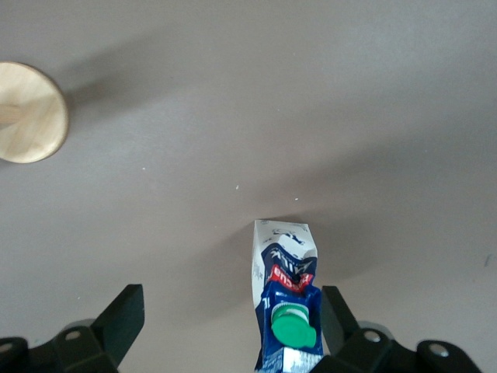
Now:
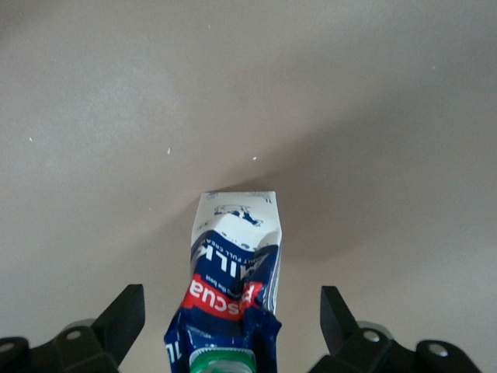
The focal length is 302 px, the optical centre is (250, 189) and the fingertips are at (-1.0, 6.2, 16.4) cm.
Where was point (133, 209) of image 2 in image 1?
[204, 225]
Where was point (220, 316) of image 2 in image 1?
[289, 289]
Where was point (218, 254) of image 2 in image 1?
[282, 257]
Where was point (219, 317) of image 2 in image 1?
[289, 289]
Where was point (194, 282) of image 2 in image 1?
[276, 268]
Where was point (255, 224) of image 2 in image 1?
[300, 243]
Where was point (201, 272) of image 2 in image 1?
[278, 264]
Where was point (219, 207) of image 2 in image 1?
[275, 229]
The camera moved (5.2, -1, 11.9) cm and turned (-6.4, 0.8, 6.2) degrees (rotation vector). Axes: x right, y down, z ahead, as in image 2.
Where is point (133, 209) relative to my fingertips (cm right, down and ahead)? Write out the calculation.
In image 1: (204, 225)
Lens distortion: small
Corrected for the turn = (204, 225) rotated by (6.4, -0.8, -6.2) degrees = (202, 196)
Shift in x = 202 - 133 = 69 px
Pixels from centre = 202 - 250 = -48 px
Depth = (focal length × move right - pixels from centre × move ahead) / shift = (302 × 5.2 - (-48) × 11.9) / 69 = (1570.4 - (-571.2)) / 69 = 2141.6 / 69 = 31.0 cm
Right of the camera = (x - centre x) × depth / focal length = (133 - 250) × 31.0 / 302 = -12.0 cm
Down from the camera = (y - centre y) × depth / focal length = (209 - 189) × 31.0 / 302 = 2.1 cm
From the fingertips = (right, down, depth) - fingertips = (-12.0, 2.1, 31.0) - (-1.0, 6.2, 16.4) = (-11.0, -4.1, 14.6) cm
Between the fingers? no
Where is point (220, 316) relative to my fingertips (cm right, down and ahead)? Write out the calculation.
In image 1: (289, 289)
Lens distortion: small
Corrected for the turn = (289, 289) rotated by (6.4, -0.8, -6.2) degrees = (292, 248)
Shift in x = 292 - 220 = 72 px
Pixels from centre = 292 - 250 = 42 px
Depth = (focal length × move right - pixels from centre × move ahead) / shift = (302 × 5.2 - 42 × 11.9) / 72 = (1570.4 - 499.8) / 72 = 1070.6 / 72 = 14.9 cm
Right of the camera = (x - centre x) × depth / focal length = (220 - 250) × 14.9 / 302 = -1.5 cm
Down from the camera = (y - centre y) × depth / focal length = (316 - 189) × 14.9 / 302 = 6.3 cm
From the fingertips = (right, down, depth) - fingertips = (-1.5, 6.3, 14.9) - (-1.0, 6.2, 16.4) = (-0.5, 0.1, -1.5) cm
Between the fingers? yes
